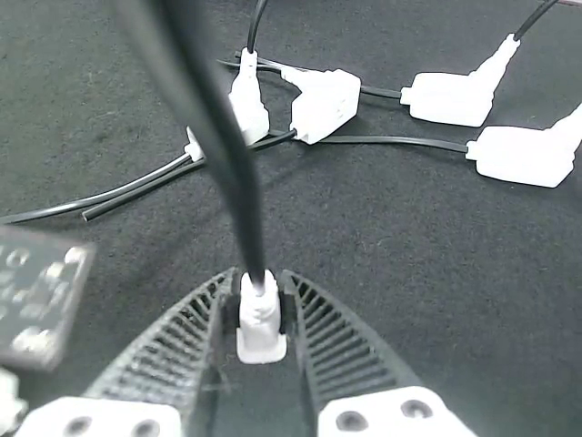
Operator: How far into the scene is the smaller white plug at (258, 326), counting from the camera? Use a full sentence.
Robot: The camera depth at the smaller white plug at (258, 326) is 5 inches.
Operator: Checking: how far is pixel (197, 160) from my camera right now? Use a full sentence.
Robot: From the lens, pixel (197, 160) is about 11 inches away.
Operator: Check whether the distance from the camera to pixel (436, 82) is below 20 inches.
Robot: Yes.
